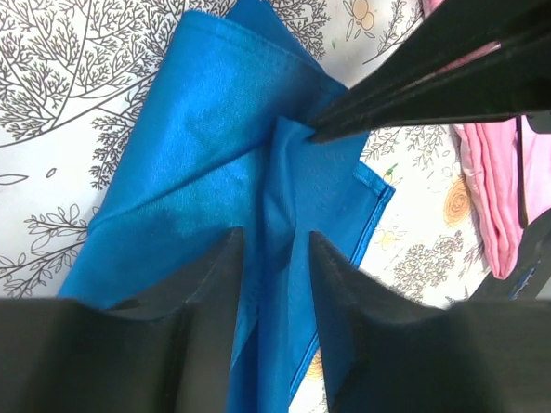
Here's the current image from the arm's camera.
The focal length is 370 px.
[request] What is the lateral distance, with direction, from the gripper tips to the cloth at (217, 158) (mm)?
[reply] Roughly 22 mm to the left for the cloth at (217, 158).
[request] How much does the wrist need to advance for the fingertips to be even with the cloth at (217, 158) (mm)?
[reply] Looks like 19 mm.
